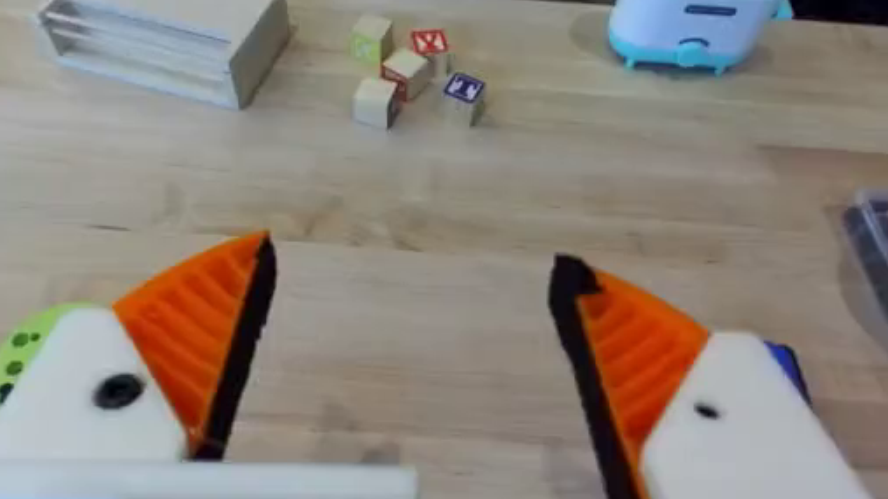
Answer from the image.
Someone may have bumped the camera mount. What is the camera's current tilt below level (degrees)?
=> Approx. 58 deg.
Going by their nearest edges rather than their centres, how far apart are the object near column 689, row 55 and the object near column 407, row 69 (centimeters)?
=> Approx. 17.2cm.
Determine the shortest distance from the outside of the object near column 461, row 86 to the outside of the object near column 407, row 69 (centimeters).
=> Approx. 2.5cm.
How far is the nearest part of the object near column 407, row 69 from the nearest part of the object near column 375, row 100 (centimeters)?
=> Approx. 1.0cm.
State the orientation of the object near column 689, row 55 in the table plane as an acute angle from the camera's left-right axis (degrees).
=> Approx. 9 deg.
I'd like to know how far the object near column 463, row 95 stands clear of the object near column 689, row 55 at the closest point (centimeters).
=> Approx. 14.2cm.
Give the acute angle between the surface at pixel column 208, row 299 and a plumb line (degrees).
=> Approx. 67 deg.
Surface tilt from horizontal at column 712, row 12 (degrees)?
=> Approx. 87 deg.
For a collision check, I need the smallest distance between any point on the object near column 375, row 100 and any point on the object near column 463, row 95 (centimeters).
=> Approx. 3.8cm.
